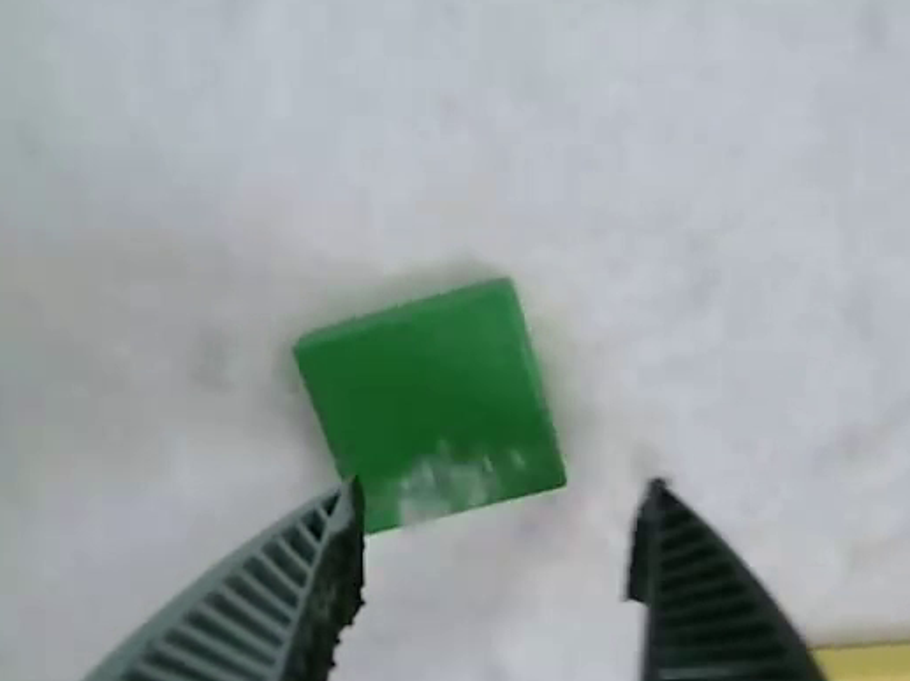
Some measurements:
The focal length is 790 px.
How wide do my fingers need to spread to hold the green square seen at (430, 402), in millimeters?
36 mm
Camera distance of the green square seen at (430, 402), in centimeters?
12.8 cm
